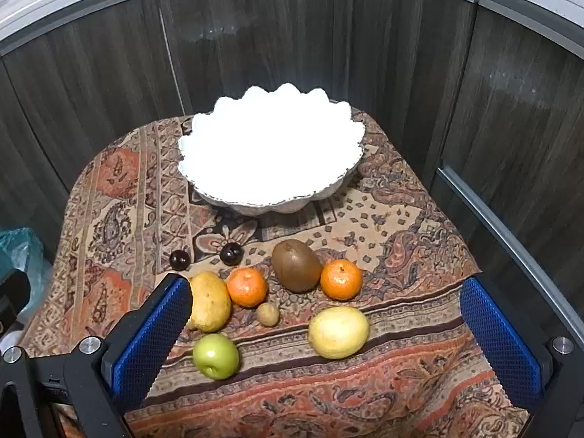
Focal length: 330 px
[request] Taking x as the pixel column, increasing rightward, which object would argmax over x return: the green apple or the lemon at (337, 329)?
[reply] the lemon
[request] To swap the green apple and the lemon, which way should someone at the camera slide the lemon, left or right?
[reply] left
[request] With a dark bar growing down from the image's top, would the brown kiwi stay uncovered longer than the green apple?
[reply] no
